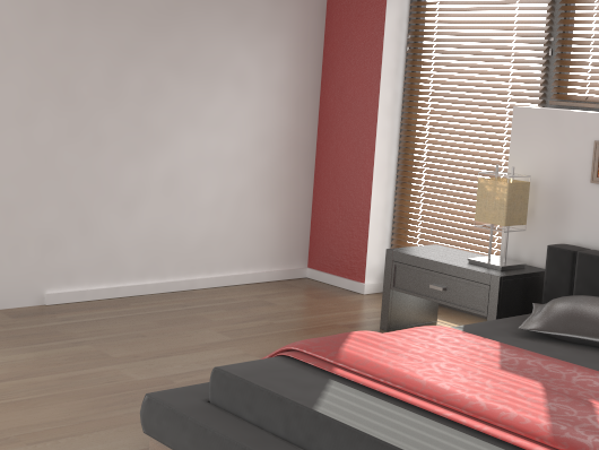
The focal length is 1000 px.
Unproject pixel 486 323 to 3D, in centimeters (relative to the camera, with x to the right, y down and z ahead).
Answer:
(77, 41, 432)

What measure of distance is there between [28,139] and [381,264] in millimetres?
2338

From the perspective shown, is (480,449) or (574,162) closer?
(480,449)

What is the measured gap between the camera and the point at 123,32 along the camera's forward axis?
5279 mm

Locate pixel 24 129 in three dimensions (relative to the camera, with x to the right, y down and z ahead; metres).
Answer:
(-1.40, -0.48, 4.97)

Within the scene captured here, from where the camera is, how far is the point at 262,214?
6175 mm

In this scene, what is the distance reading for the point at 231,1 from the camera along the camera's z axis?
5.74 metres

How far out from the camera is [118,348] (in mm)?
4555

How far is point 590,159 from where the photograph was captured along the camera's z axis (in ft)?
16.1

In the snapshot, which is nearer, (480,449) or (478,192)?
(480,449)

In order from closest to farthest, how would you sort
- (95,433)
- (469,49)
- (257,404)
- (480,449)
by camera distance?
1. (480,449)
2. (257,404)
3. (95,433)
4. (469,49)

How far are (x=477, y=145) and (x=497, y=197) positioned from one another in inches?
33.8

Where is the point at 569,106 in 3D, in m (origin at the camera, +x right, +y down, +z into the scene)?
(1.38, -0.62, 5.32)

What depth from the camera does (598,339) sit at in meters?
4.04

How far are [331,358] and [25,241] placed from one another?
88.6 inches

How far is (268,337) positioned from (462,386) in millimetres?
1865

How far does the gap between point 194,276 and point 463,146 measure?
172 cm

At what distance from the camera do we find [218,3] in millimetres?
5682

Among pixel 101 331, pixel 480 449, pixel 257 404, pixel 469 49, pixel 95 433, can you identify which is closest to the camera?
pixel 480 449

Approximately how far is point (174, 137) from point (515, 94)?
188cm

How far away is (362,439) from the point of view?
2.89 meters

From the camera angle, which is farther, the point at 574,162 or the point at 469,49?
the point at 469,49

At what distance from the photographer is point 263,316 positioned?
17.7 feet
